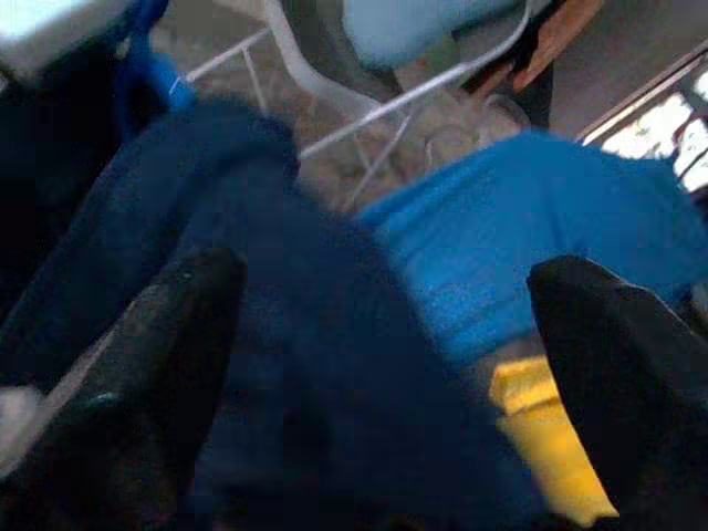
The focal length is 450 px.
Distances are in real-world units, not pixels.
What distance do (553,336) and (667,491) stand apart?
1.43 inches

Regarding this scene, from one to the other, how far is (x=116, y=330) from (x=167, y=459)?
0.021 meters

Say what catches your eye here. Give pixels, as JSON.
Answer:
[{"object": "dark cloth", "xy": [321, 365]}]

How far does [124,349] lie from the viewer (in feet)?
0.210

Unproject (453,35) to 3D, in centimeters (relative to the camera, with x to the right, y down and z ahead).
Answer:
(22.8, -51.3, 100.7)

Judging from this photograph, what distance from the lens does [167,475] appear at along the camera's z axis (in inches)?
2.65

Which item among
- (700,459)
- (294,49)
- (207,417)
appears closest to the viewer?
(700,459)

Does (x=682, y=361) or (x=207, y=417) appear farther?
(x=207, y=417)

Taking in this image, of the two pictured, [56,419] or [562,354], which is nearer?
[56,419]

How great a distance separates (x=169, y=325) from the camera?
0.223 ft

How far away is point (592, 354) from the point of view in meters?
0.079

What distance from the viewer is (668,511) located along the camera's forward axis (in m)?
0.060

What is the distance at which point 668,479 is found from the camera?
6.1 cm

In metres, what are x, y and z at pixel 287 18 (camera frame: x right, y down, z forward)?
(-0.140, -0.513, 0.933)

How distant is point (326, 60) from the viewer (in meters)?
0.950

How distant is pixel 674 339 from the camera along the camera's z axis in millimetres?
65

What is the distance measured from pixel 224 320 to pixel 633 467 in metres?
0.075

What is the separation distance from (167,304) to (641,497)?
0.259 feet
